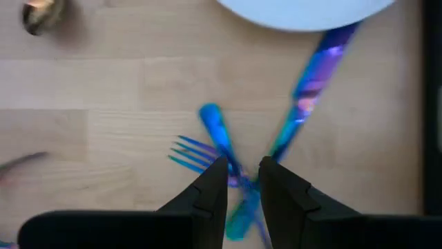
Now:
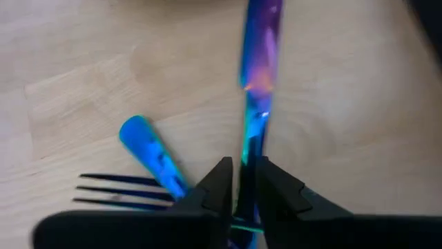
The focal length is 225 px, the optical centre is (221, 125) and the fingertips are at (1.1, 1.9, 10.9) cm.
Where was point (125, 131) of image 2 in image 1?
[205, 112]
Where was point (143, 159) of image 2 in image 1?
[211, 133]
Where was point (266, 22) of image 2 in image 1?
[327, 59]
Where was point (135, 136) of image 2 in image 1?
[212, 118]
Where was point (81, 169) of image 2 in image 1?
[170, 126]
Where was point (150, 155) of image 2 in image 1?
[216, 133]
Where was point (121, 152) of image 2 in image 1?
[198, 123]
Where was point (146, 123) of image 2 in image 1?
[218, 111]
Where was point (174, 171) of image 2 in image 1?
[228, 147]
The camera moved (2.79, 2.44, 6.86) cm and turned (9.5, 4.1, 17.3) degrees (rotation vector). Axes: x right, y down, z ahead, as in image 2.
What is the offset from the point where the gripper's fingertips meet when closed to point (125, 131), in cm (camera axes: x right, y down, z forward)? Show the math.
Same point in image 1: (205, 112)
Lens distortion: small
Corrected for the turn = (205, 112) rotated by (-9.5, -4.1, -17.3) degrees = (191, 157)
Disparity in x = 191 - 125 = 66 px
Pixels from centre = 191 - 221 = -30 px
Depth = (focal length * move right - pixels from centre * move ahead) / disparity = (225 * 2.79 - (-30) * 6.86) / 66 = (627.75 - (-205.8)) / 66 = 833.55 / 66 = 12.6 cm
Right of the camera = (x - centre x) * depth / focal length = (125 - 221) * 12.6 / 225 = -5.4 cm
Down from the camera = (y - centre y) * depth / focal length = (131 - 125) * 12.6 / 225 = 0.3 cm
From the fingertips = (right, down, depth) - fingertips = (-5.4, 0.3, 12.6) - (1.1, 1.9, 10.9) = (-6.5, -1.6, 1.7) cm
Between the fingers? no
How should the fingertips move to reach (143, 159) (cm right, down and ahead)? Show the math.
Same point in image 1: (211, 133)
Lens distortion: small
Corrected for the turn = (211, 133) rotated by (-9.5, -4.1, -17.3) degrees = (203, 176)
Disparity in x = 203 - 143 = 60 px
Pixels from centre = 203 - 221 = -18 px
Depth = (focal length * move right - pixels from centre * move ahead) / disparity = (225 * 2.79 - (-18) * 6.86) / 60 = (627.75 - (-123.48)) / 60 = 751.23 / 60 = 12.5 cm
Right of the camera = (x - centre x) * depth / focal length = (143 - 221) * 12.5 / 225 = -4.3 cm
Down from the camera = (y - centre y) * depth / focal length = (159 - 125) * 12.5 / 225 = 1.9 cm
From the fingertips = (right, down, depth) - fingertips = (-4.3, 1.9, 12.5) - (1.1, 1.9, 10.9) = (-5.4, 0.0, 1.6) cm
Between the fingers? no
